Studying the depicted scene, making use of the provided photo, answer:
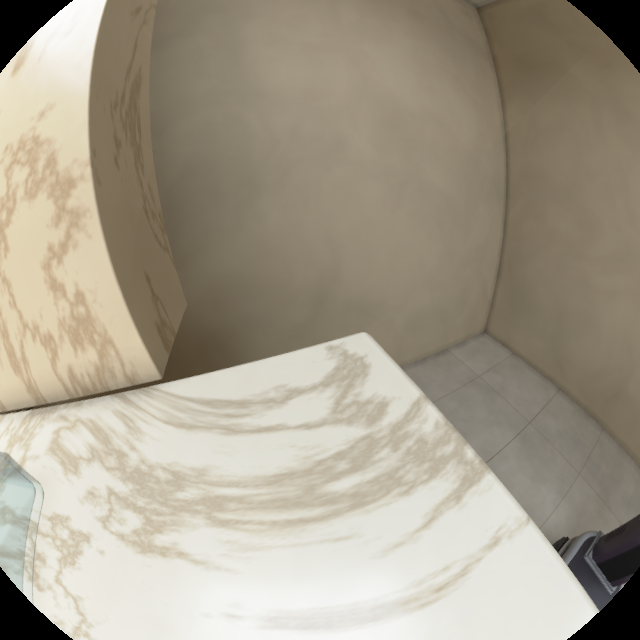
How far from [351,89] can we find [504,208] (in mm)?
1213

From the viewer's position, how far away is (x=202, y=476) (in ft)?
0.360

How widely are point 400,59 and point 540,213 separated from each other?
3.723 feet

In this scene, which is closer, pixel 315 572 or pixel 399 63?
pixel 315 572

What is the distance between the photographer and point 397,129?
77.5 centimetres

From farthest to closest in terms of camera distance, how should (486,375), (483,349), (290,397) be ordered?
(483,349)
(486,375)
(290,397)

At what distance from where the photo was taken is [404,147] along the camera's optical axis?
82.4 cm

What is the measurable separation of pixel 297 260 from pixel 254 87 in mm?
708

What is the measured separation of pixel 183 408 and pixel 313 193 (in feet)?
2.821

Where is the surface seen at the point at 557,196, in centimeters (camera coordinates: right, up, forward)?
(132.9, 69.1, 76.4)

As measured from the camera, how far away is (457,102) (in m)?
0.751

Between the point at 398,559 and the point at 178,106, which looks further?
the point at 178,106

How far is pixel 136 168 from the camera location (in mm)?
169

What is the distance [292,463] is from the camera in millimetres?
119

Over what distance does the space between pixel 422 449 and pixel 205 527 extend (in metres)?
0.126

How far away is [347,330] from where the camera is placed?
1.167 metres

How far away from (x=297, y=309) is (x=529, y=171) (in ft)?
5.240

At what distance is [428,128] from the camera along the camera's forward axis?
2.626 ft

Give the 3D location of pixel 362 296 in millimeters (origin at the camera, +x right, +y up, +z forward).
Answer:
(195, 108, 1105)

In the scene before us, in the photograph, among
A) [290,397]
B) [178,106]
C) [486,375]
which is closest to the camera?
[290,397]

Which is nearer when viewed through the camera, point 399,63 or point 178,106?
point 178,106

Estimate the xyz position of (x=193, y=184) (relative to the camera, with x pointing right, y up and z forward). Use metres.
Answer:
(-0.434, 0.465, 0.668)

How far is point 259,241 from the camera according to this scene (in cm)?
84.6
